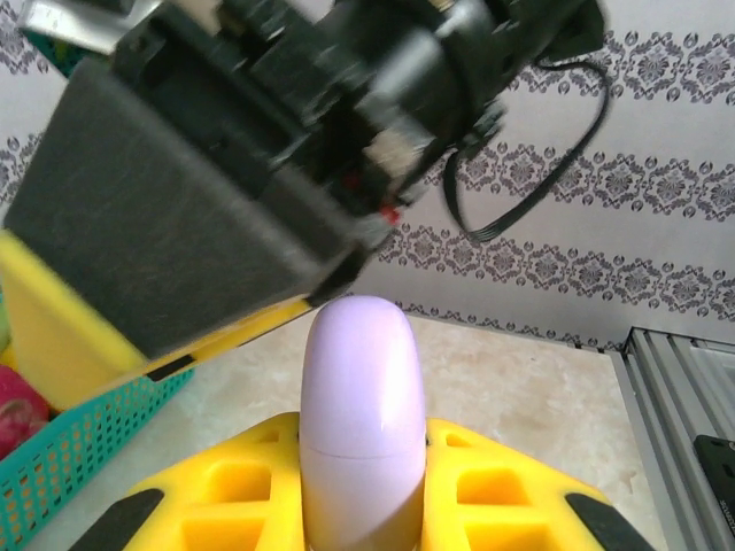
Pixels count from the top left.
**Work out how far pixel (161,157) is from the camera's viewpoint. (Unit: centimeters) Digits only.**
8.1

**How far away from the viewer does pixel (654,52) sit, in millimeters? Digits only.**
503

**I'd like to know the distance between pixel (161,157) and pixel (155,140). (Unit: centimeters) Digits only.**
0.3

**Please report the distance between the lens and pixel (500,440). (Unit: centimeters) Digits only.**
44.6

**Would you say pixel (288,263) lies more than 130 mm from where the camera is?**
No

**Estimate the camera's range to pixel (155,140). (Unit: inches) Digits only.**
3.2

